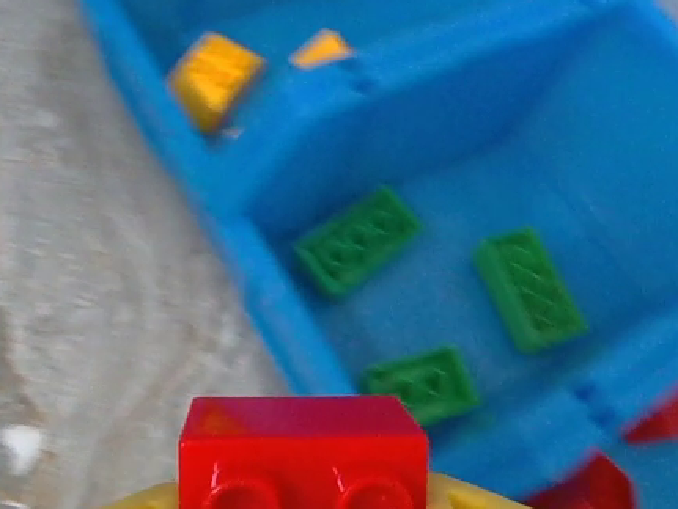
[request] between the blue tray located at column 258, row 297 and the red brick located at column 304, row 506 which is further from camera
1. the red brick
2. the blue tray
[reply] 2.
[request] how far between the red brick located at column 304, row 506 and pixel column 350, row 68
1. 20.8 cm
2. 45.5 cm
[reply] 1.
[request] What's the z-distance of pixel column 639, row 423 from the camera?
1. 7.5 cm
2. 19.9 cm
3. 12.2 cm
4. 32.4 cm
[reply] 4.
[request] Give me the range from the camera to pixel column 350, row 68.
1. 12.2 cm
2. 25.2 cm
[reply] 2.
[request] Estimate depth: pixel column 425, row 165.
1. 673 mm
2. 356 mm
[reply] 2.
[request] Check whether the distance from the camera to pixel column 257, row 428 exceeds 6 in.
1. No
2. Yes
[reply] 1.
